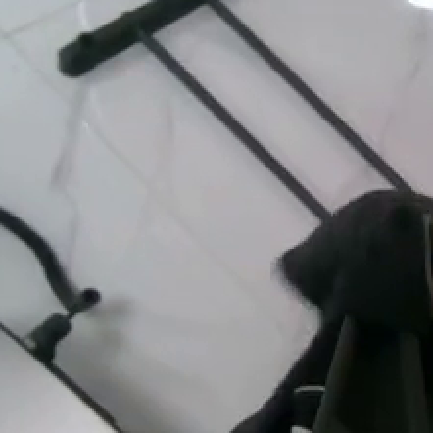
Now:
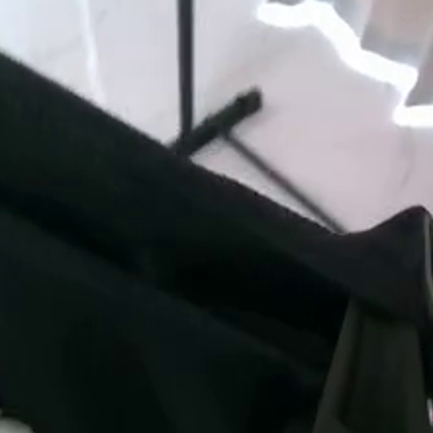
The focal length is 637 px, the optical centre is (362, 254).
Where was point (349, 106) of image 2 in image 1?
out of view
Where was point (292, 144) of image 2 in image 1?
[289, 18]
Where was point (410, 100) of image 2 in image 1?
out of view
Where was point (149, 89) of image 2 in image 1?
out of view
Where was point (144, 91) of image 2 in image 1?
out of view
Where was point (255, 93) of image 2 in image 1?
out of view
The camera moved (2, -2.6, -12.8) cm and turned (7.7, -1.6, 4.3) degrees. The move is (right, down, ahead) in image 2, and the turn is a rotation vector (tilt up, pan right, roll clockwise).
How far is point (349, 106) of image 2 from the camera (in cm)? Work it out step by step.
In image 1: out of view, so can't triangulate
Estimated depth ~ 136.4 cm
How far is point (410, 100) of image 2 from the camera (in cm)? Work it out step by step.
In image 1: out of view, so can't triangulate
Estimated depth ~ 137.8 cm
